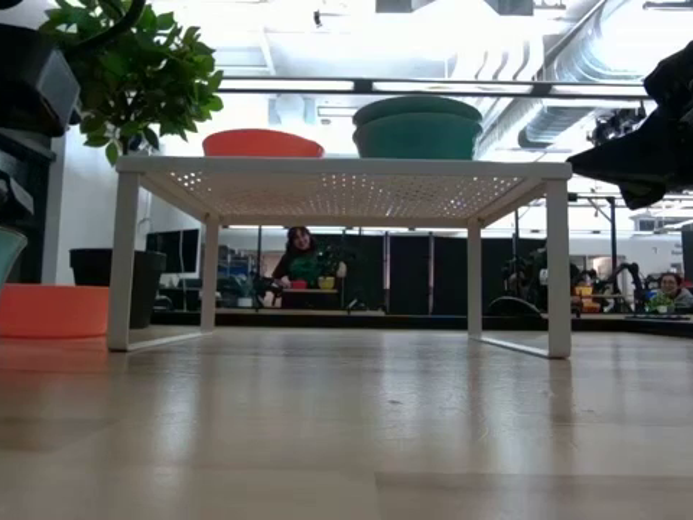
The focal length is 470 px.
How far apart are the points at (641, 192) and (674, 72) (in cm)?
10.2
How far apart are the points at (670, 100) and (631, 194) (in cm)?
10.1
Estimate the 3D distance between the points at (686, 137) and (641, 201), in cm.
9.9
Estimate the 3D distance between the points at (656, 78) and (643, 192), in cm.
10.2
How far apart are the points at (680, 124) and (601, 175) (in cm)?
6.6
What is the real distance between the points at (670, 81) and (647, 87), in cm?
3.0
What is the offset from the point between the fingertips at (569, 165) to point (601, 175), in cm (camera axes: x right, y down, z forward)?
2.5, 1.0, -0.5
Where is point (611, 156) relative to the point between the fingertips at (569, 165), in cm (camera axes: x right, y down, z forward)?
2.7, -0.4, -1.8
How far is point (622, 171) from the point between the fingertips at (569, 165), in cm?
4.2
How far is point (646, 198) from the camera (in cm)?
45.5
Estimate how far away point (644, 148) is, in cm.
39.7
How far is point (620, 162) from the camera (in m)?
0.398
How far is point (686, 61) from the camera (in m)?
0.389
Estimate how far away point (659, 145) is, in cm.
38.8
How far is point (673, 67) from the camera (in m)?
0.393
